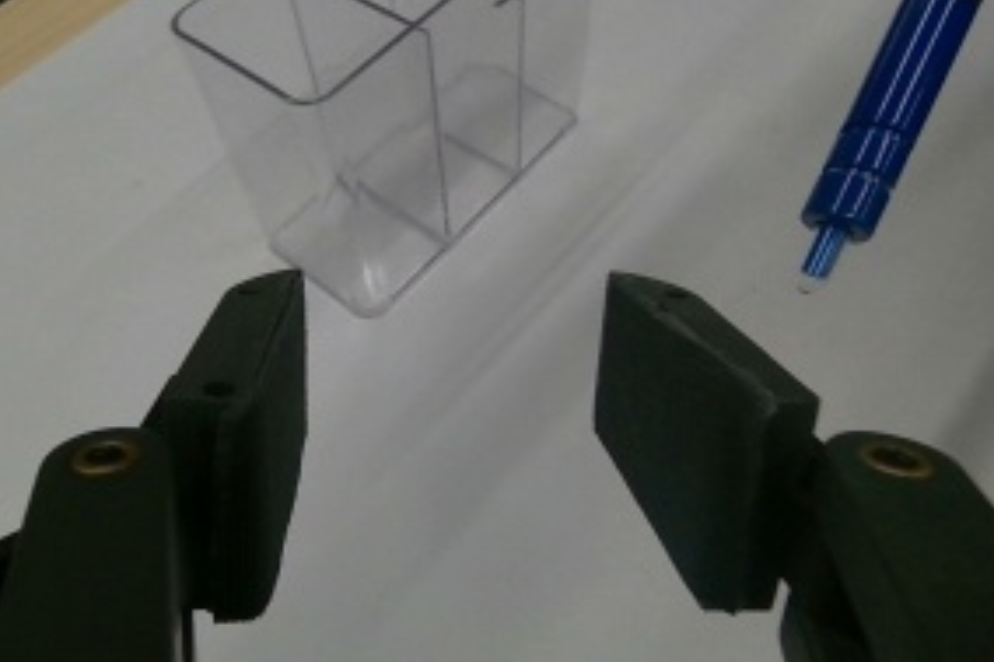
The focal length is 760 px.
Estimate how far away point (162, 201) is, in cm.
31.7
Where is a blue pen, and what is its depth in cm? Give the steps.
Position in the image: (904, 75)
Edges: (862, 84), (925, 114)
Size in pixels = √((925 − 862)² + (114 − 84)²) = 70 px
Physical size ≈ 1.1 cm
Depth = focal length × physical size ÷ size in pixels = 760 × 1.1 ÷ 70 = 11.9 cm
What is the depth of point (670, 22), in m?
0.34
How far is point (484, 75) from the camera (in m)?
0.24
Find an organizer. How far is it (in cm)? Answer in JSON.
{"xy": [400, 110], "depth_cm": 21.3}
